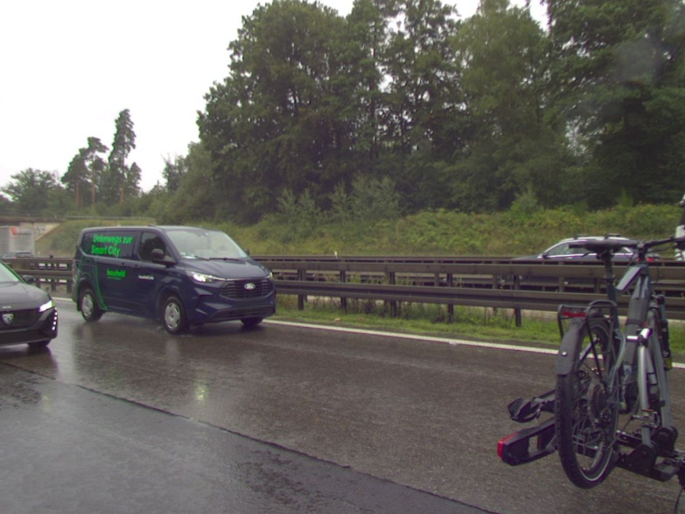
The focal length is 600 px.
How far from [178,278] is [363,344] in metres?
4.09

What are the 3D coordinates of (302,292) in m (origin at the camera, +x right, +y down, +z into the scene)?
(-0.89, 0.76, 13.46)

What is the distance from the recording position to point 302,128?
59537 millimetres

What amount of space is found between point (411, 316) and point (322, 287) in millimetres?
2018

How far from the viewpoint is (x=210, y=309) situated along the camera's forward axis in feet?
35.6

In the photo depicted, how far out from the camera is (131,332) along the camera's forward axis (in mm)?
11180

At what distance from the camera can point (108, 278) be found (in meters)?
11.8

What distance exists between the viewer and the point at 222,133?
222 ft

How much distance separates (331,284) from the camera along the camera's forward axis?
12.8 m

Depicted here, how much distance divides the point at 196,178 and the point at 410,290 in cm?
6898

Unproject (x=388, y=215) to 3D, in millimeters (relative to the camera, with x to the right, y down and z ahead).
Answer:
(3498, -3101, 45896)

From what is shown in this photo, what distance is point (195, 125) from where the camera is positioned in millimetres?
66245

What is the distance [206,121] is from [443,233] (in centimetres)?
3630

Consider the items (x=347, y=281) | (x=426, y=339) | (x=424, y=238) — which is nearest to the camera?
(x=426, y=339)

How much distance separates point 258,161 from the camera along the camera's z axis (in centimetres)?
6291

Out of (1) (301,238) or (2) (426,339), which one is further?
(1) (301,238)

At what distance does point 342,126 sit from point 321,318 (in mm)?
45395

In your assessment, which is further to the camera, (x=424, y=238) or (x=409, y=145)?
(x=409, y=145)

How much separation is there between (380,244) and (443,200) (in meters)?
11.4

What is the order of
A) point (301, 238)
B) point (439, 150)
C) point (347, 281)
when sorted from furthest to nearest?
point (439, 150) → point (301, 238) → point (347, 281)

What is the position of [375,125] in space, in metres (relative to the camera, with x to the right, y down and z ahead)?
(3.10, -11.96, 56.37)

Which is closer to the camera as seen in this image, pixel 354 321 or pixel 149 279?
pixel 149 279

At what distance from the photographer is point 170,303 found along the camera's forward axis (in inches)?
418
